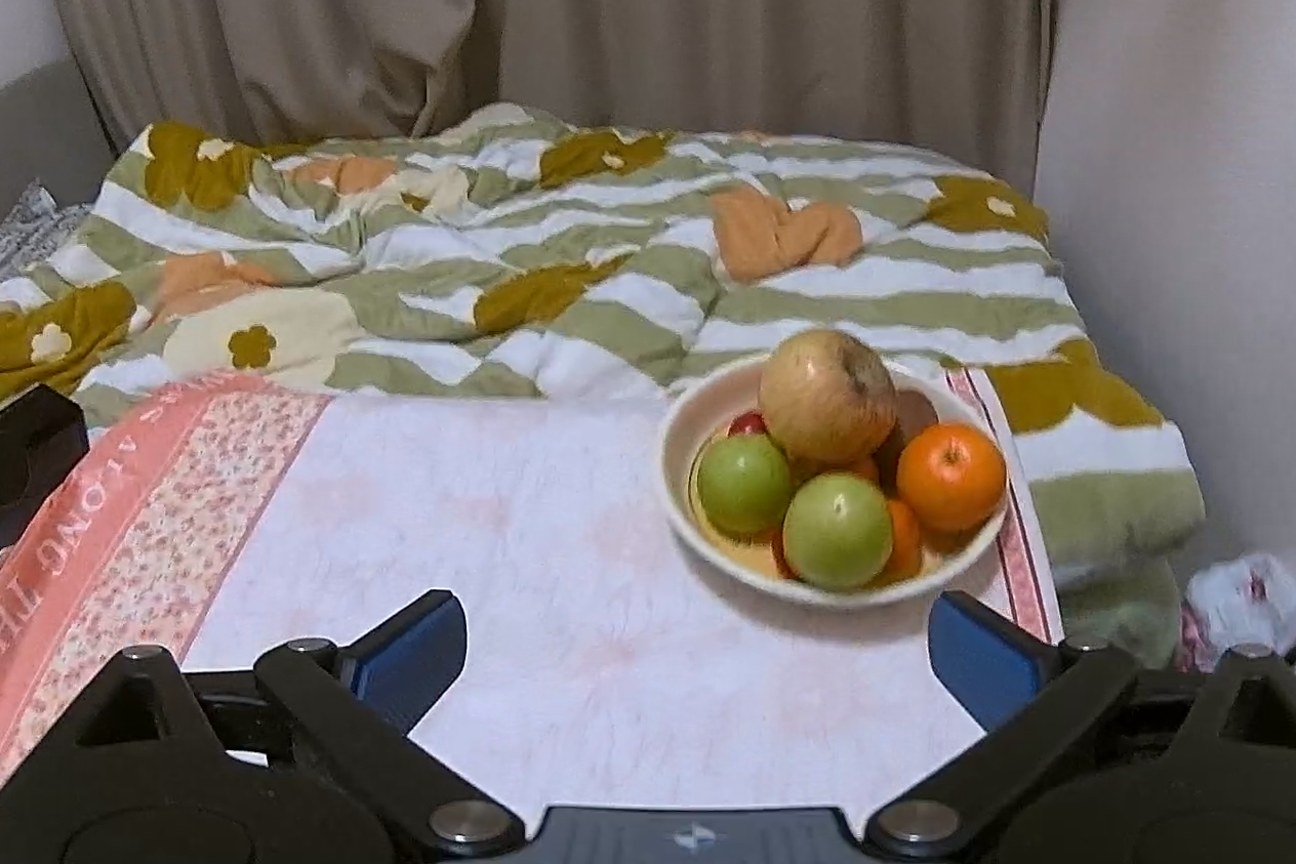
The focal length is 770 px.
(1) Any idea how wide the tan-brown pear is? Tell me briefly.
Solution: Approximately 69 mm.
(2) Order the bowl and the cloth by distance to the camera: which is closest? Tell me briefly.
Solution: Should be the bowl.
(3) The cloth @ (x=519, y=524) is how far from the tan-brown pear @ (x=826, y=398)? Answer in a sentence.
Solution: It's about 187 mm.
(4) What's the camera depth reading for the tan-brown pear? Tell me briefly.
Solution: Depth: 374 mm.
